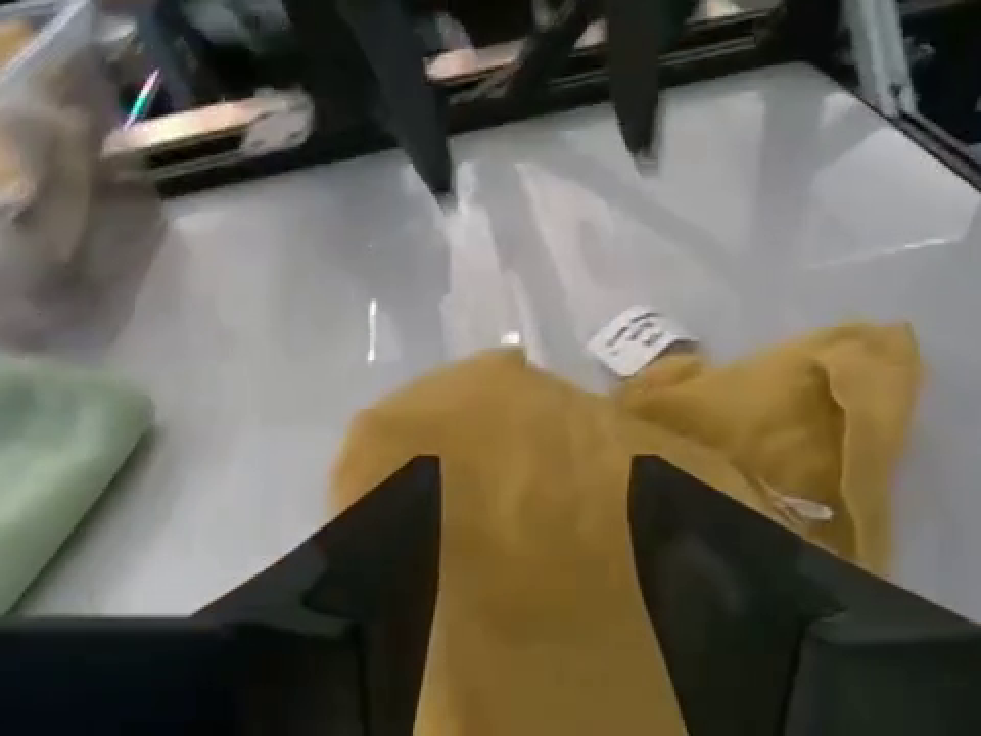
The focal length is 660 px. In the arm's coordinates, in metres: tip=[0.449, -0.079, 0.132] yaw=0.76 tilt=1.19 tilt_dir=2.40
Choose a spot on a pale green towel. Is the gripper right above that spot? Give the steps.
Pale green towel: at (43, 428)
Going straight down, the gripper lands: below the image
Error right in the image ≈ -0.234 m
Error up in the image ≈ 0.140 m
Image right, in the arm's axes = (cos(yaw), sin(yaw)) = (cos(0.76), sin(0.76)) = (0.725, 0.689)
Image up, in the arm's axes = (-sin(yaw), cos(yaw)) = (-0.689, 0.725)
Move = error right * image right + error up * image up = -0.234 * (0.725, 0.689) + 0.140 * (-0.689, 0.725) = (-0.266, -0.060) m
Goal = tip + move = (0.449, -0.079) + (-0.266, -0.060) = (0.183, -0.139) m
Length of the move = sqrt((-0.266)^2 + (-0.060)^2) = 0.273 m
Lined up (within 0.02 m)? 0.273 >= 0.02, so no
